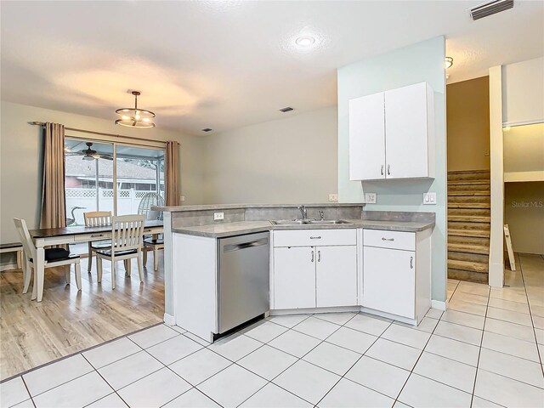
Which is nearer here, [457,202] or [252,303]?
[252,303]

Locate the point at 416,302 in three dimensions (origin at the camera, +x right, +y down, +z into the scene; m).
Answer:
(1.22, 0.83, 2.42)

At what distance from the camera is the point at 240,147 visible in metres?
6.69

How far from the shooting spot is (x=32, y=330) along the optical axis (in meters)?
2.46

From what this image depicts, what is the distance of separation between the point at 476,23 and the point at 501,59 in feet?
3.47

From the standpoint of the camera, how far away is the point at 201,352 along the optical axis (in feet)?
6.83

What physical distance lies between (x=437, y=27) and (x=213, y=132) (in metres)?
5.33

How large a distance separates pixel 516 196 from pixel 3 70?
8129mm

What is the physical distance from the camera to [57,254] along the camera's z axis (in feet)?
11.3

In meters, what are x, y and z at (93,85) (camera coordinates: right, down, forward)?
(-2.47, -1.63, 3.94)

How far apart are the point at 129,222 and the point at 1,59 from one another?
88.5 inches

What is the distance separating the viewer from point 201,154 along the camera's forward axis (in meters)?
7.53

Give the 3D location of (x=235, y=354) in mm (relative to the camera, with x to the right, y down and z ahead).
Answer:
(-258, 1077, 2039)

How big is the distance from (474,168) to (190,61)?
525 cm

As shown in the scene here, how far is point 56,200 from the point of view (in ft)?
16.5

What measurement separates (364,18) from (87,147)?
554 centimetres

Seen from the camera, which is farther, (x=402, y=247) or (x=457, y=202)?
(x=457, y=202)

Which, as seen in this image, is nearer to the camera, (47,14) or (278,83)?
(47,14)

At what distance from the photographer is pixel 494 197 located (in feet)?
11.5

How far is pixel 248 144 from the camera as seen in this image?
257 inches

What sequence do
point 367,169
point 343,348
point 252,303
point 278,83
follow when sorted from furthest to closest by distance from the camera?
1. point 278,83
2. point 367,169
3. point 252,303
4. point 343,348

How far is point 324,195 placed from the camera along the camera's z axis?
5348mm

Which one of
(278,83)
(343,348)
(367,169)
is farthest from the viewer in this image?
(278,83)
